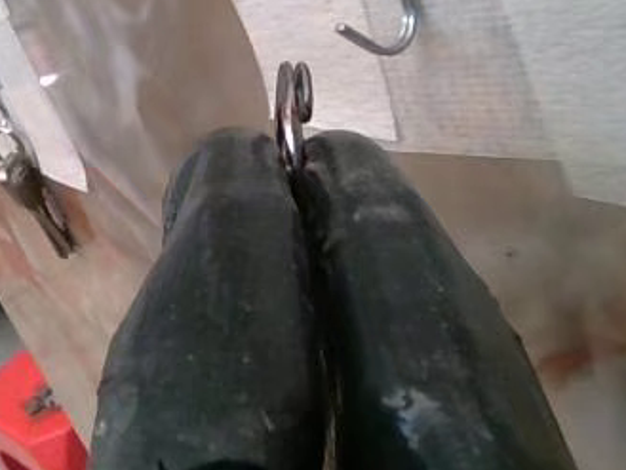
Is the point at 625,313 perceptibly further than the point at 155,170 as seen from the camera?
No

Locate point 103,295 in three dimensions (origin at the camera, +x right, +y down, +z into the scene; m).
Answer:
(-0.093, 0.027, 0.332)

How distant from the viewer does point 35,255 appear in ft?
1.24

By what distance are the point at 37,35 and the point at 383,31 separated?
0.16 meters

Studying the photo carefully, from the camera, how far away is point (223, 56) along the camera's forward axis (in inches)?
6.70

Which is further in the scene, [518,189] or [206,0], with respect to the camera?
[206,0]

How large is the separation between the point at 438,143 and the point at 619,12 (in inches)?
1.65

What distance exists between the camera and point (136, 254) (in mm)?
277

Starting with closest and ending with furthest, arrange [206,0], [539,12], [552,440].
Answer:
[552,440], [539,12], [206,0]

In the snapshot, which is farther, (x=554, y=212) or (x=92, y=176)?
(x=92, y=176)

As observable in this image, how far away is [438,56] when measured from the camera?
4.90 inches

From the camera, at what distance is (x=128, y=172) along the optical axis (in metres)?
0.25

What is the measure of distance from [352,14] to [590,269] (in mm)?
59

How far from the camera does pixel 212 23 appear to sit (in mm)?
167

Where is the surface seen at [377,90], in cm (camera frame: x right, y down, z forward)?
(1.1, -2.6, 13.9)

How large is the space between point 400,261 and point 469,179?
69mm

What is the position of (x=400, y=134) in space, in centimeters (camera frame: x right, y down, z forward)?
(1.6, -1.9, 14.1)

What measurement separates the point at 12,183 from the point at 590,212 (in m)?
0.24

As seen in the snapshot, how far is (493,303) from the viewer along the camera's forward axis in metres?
0.07

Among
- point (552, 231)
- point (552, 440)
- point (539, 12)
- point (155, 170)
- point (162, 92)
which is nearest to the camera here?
point (552, 440)

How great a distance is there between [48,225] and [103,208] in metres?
0.05

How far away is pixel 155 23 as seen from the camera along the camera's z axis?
0.19 meters

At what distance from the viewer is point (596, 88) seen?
0.11 metres
